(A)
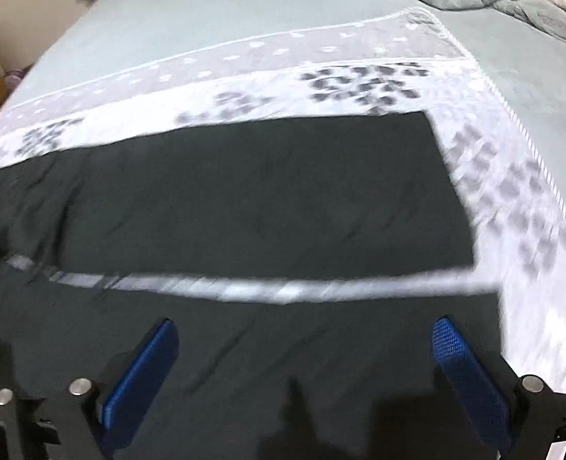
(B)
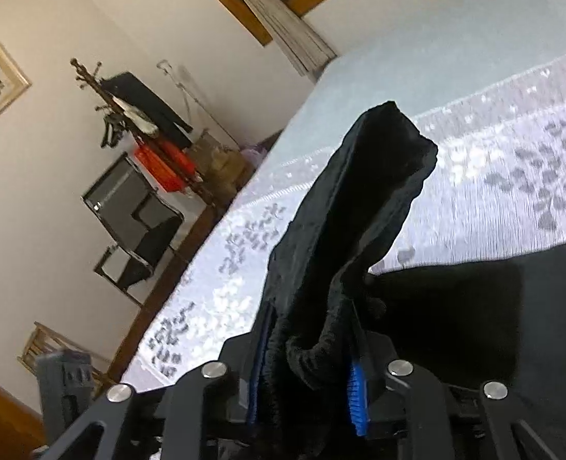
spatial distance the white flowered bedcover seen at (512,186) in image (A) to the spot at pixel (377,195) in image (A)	6.5 inches
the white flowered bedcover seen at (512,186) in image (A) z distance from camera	11.2 inches
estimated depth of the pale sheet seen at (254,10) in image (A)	25.8 inches
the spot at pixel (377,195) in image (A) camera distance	11.6 inches
